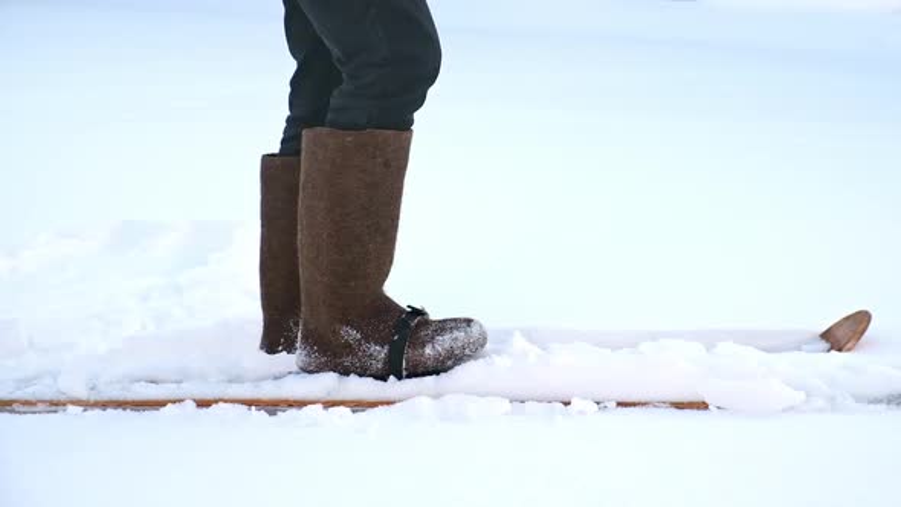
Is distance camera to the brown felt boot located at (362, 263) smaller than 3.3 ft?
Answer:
No.
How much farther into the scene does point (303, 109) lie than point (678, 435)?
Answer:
1.1 ft farther.
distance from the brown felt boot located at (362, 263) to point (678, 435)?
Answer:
Straight line: 1.8 ft.
